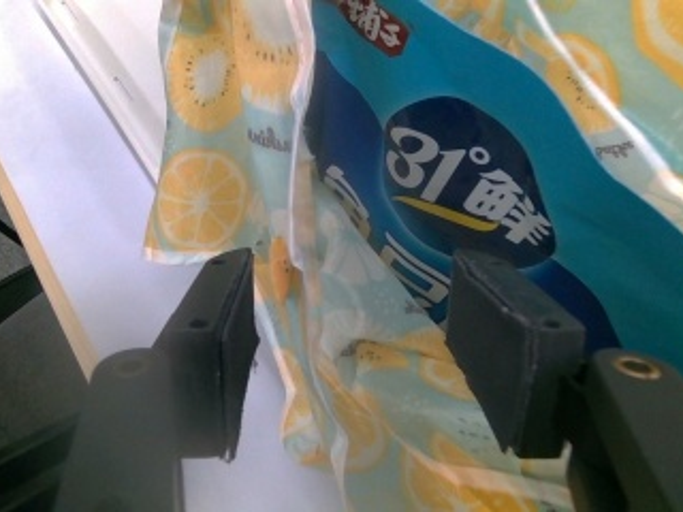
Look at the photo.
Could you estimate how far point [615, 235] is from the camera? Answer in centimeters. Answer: Around 11.1 cm.
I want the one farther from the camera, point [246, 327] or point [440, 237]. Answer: Point [440, 237], I'd say.
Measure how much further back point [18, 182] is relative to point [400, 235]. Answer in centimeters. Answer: Around 21.0 cm deeper.
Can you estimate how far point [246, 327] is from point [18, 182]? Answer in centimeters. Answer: Roughly 41.1 cm in a straight line.
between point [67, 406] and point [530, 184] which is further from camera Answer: Point [67, 406] is further.
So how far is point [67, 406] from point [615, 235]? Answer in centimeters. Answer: Looks like 49.5 cm.
